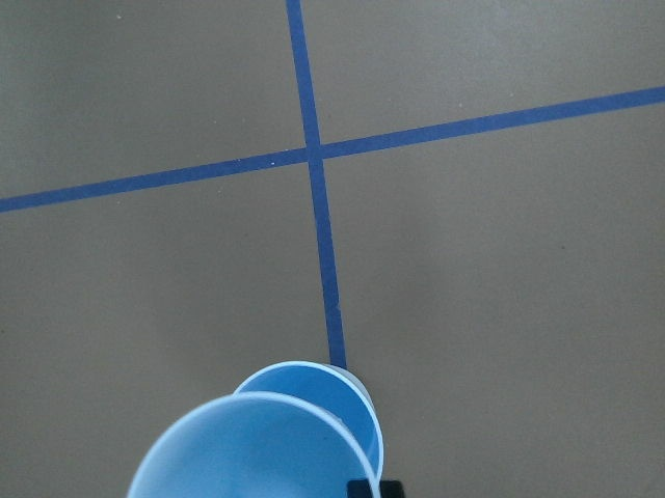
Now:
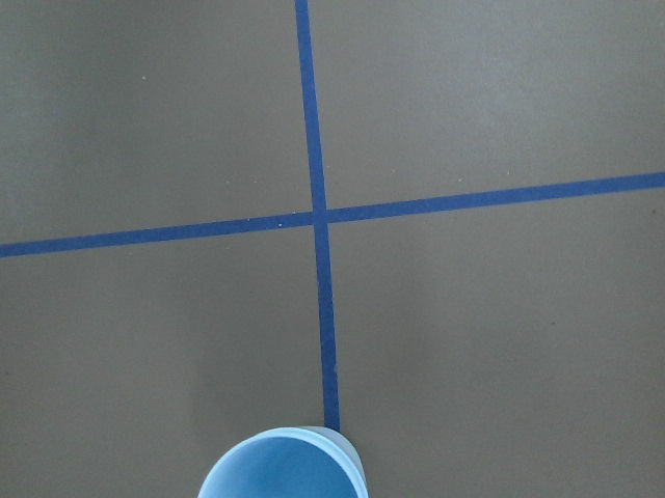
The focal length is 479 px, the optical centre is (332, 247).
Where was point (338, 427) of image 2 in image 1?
[344, 365]
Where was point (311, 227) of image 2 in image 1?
[305, 164]
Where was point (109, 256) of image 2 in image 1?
[97, 207]
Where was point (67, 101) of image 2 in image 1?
[40, 47]
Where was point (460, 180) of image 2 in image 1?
[461, 104]
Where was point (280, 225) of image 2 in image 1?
[272, 164]
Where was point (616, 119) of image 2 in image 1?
[625, 30]
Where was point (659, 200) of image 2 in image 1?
out of view
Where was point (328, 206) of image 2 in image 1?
[322, 141]
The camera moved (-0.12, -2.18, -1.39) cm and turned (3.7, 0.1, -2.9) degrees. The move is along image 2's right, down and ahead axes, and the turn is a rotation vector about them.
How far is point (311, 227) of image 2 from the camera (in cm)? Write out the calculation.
Match in image 1: (305, 164)
Lens distortion: small
Corrected for the turn = (305, 164) rotated by (-3.7, -0.1, 2.9) degrees = (308, 194)
Parallax in y = 194 - 227 = -33 px
Pixels from centre = 194 - 247 = -53 px
Depth = (focal length * move down - pixels from centre * move ahead) / parallax = (479 * (-2.18) - (-53) * (-1.39)) / (-33) = (-1044.22 - 73.67) / (-33) = -1117.89 / (-33) = 33.9 cm
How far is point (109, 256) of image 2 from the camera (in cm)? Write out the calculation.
Match in image 1: (97, 207)
Lens distortion: small
Corrected for the turn = (97, 207) rotated by (-3.7, -0.1, 2.9) degrees = (98, 226)
Parallax in y = 226 - 256 = -30 px
Pixels from centre = 226 - 247 = -21 px
Depth = (focal length * move down - pixels from centre * move ahead) / parallax = (479 * (-2.18) - (-21) * (-1.39)) / (-30) = (-1044.22 - 29.19) / (-30) = -1073.41 / (-30) = 35.8 cm
